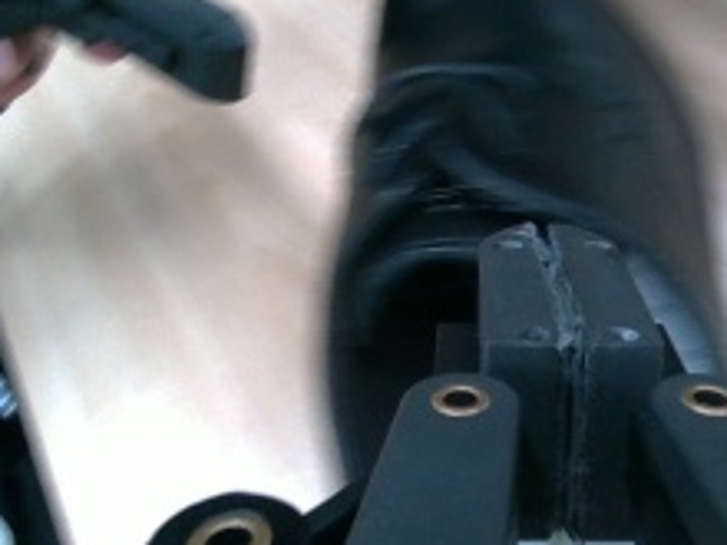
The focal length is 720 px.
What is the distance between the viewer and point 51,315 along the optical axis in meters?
0.366

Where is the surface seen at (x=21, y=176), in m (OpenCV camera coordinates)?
(-0.187, -0.054, 0.435)

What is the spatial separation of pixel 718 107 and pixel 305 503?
7.49 inches

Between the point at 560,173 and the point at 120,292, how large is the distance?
0.253 m

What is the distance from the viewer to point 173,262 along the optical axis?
334 mm

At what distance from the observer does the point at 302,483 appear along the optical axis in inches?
9.89

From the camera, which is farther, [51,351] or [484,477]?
[51,351]

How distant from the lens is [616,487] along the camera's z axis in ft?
0.266

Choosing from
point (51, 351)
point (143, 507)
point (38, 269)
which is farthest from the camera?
point (38, 269)

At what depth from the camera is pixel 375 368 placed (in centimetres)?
14.3

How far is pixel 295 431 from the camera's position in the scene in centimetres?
26.1

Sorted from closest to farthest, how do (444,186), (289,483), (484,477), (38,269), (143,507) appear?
(484,477) < (444,186) < (289,483) < (143,507) < (38,269)

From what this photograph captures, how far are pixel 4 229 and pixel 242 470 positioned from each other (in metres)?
0.231

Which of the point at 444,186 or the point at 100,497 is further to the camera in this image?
the point at 100,497

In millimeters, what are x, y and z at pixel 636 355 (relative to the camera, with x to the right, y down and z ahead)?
(30, 9, 76)

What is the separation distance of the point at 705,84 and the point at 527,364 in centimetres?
19.1

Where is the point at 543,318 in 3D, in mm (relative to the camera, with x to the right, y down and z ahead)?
(21, 6, 83)

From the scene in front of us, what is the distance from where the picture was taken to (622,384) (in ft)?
0.253

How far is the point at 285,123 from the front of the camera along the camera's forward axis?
333 millimetres

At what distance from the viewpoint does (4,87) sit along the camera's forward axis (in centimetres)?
25.6

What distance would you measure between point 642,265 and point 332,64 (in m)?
0.237

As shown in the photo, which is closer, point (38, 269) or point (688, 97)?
point (688, 97)

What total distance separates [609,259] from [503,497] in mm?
51
